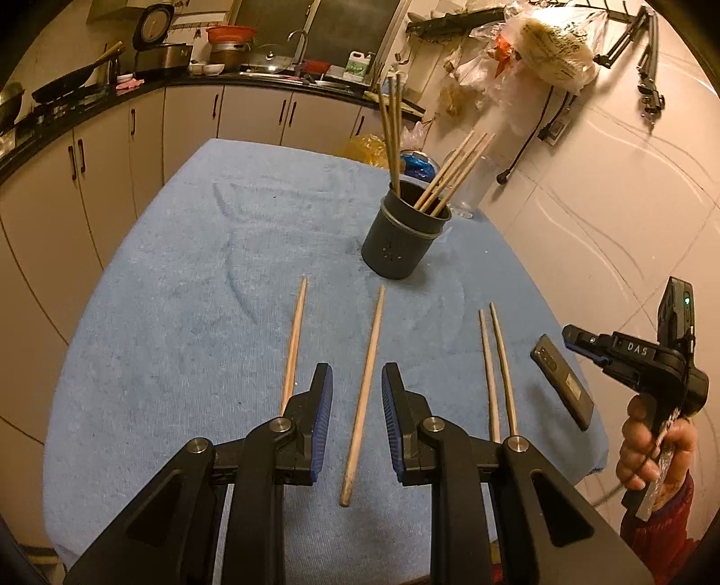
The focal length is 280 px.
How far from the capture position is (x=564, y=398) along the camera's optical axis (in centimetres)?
30.2

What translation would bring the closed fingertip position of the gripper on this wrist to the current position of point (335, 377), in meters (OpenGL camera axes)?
(-0.019, -0.033, -0.105)

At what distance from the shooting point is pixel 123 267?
0.221 meters

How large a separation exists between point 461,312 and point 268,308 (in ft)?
0.795

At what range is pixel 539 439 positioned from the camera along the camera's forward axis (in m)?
0.250

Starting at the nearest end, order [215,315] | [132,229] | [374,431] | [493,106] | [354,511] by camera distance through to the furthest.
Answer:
[354,511]
[374,431]
[215,315]
[132,229]
[493,106]

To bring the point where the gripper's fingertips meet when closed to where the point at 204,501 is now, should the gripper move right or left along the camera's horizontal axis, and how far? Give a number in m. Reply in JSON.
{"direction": "left", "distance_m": 0.038}

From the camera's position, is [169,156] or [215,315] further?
[169,156]

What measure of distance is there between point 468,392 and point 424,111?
154.0cm

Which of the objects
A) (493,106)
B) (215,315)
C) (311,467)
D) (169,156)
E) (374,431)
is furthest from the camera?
(169,156)

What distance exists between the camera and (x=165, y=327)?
0.205 m

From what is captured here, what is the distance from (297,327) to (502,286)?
14.50 inches

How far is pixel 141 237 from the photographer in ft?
0.837

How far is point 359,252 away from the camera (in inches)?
14.30

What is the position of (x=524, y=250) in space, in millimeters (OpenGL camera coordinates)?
(476, 143, -684)

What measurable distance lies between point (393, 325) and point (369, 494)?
0.177 metres

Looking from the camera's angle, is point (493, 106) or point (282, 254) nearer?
point (282, 254)

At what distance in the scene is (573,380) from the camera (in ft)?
1.077

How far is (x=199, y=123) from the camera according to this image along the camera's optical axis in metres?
1.092

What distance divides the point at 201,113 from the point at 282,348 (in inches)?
59.86

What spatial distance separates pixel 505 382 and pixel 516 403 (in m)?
0.031

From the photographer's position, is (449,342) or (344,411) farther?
(449,342)

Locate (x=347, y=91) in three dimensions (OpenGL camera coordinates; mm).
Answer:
(-59, 1131, -1193)

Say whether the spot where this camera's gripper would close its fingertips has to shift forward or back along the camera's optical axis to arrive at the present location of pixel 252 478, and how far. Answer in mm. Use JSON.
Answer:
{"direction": "back", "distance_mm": 76}

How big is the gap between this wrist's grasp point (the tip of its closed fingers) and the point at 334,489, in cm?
11.3

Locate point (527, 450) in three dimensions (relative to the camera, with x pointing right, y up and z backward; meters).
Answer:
(0.049, -0.043, -0.060)

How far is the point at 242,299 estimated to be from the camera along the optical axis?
0.837 feet
